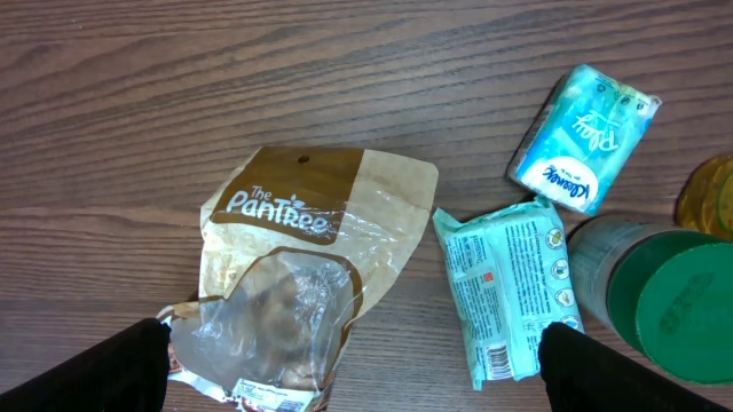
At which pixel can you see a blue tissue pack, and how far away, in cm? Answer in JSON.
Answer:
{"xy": [584, 136], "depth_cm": 21.0}

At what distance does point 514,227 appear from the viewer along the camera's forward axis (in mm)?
217

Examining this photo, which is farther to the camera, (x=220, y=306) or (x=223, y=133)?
(x=223, y=133)

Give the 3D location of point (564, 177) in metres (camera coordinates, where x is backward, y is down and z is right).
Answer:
(-0.214, -0.015, 0.116)

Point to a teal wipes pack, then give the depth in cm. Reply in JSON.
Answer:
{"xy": [503, 285], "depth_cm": 22.7}

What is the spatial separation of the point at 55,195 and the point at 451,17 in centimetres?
31.5

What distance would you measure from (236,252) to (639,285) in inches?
7.82

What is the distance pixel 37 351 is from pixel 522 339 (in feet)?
1.222

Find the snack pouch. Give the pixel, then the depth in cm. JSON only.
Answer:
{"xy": [300, 269], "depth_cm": 21.7}

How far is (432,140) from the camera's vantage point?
0.807 feet

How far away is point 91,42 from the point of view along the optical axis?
263 mm

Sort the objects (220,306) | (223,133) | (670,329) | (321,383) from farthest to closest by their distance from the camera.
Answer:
(223,133) > (321,383) > (220,306) > (670,329)

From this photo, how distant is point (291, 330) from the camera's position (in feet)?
0.734

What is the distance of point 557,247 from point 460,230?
5.7 cm

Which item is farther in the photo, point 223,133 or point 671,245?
point 223,133

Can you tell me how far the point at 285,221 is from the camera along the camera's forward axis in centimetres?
19.9

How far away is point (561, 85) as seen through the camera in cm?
22.0

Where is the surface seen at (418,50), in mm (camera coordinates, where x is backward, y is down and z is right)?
(-240, -100, 36)

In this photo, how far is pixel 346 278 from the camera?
0.723 ft

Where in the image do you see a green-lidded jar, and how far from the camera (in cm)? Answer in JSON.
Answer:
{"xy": [663, 303], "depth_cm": 16.3}

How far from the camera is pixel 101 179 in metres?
0.274
